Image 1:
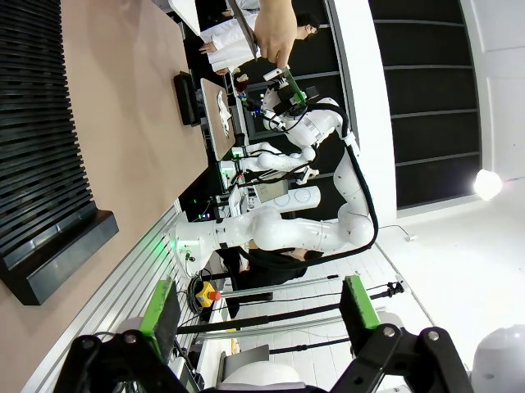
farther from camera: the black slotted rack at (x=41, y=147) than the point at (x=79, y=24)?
No.
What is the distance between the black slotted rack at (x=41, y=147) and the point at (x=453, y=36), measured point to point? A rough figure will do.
6.1 metres.
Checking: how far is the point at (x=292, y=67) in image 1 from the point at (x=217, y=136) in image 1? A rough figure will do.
3.1 metres.
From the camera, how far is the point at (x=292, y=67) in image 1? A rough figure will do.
4.6 metres.
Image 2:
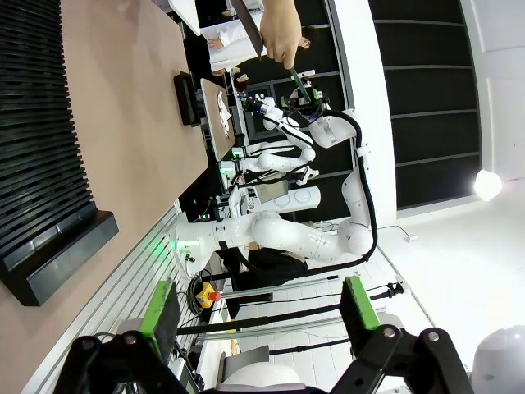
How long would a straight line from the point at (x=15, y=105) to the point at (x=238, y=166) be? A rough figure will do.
2.0 metres.
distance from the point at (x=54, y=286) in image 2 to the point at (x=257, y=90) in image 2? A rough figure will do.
4.9 metres.
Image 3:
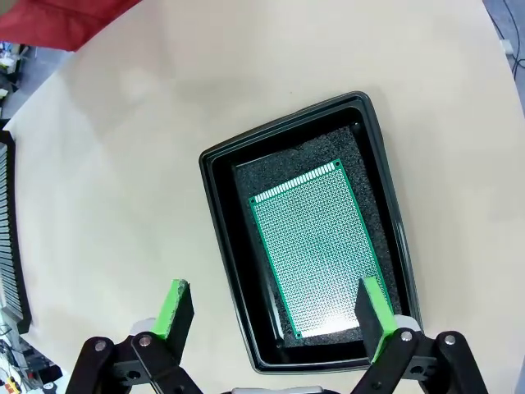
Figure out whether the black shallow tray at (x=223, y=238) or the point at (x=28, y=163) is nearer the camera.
The black shallow tray at (x=223, y=238).
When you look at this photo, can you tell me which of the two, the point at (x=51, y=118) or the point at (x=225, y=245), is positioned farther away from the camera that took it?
The point at (x=51, y=118).
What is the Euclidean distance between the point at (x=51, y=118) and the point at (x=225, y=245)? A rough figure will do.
0.4 metres.
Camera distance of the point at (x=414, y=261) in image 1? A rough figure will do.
3.8 metres.
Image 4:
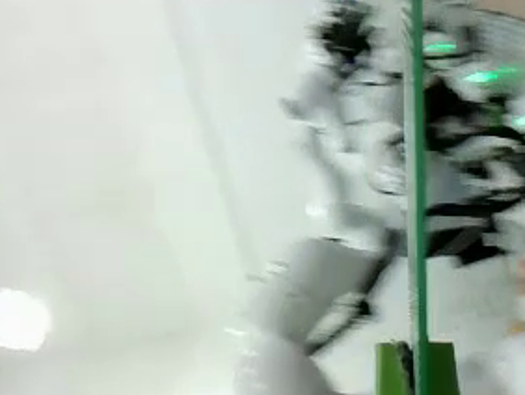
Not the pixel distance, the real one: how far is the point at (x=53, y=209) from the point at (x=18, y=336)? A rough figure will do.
2.0 metres.
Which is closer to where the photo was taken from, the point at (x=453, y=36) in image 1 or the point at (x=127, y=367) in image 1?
The point at (x=127, y=367) in image 1.
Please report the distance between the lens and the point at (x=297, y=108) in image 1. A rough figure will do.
0.8 metres.
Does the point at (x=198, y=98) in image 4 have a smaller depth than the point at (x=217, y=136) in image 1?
No.
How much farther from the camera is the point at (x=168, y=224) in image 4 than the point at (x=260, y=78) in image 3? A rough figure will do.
5.2 metres.
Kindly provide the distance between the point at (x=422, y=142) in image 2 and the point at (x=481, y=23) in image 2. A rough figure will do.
2.7 metres.
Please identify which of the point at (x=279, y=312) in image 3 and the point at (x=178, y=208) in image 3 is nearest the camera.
The point at (x=279, y=312) in image 3.
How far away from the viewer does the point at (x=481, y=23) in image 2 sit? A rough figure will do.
3.5 metres.
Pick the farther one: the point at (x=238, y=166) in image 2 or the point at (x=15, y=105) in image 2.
The point at (x=238, y=166) in image 2.
